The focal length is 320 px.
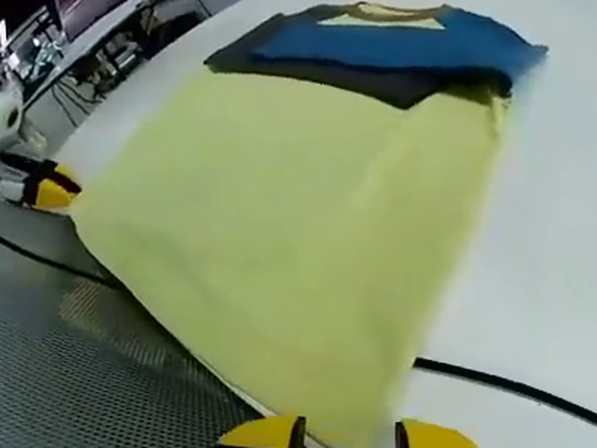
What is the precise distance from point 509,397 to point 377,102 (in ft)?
0.698

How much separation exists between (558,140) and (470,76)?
0.291 feet

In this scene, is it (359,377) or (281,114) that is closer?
(359,377)

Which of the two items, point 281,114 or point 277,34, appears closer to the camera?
point 281,114

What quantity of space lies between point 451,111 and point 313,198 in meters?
0.120

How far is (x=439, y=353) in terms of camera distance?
122mm

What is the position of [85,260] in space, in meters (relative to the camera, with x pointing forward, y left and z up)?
(0.242, 0.193, -0.024)

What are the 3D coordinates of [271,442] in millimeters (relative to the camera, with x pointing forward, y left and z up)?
(79, 10, -64)

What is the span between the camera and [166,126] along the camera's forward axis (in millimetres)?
323

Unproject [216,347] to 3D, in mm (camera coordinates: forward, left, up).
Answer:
(157, 45, -63)

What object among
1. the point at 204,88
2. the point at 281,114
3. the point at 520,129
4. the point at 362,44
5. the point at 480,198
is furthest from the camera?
the point at 204,88

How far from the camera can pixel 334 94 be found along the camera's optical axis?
0.819ft

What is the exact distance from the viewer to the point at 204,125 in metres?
0.289

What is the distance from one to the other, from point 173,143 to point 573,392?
0.352 m

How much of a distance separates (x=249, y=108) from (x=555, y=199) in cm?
24.9

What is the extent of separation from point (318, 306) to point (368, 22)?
0.350 meters

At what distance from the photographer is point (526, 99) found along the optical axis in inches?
7.72

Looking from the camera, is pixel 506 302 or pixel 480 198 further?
pixel 480 198

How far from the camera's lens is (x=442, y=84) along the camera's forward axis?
0.734 feet

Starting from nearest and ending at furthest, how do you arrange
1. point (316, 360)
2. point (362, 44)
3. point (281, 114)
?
1. point (316, 360)
2. point (281, 114)
3. point (362, 44)

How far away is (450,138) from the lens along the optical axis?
0.189m

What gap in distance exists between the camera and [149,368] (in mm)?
165

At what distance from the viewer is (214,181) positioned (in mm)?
232
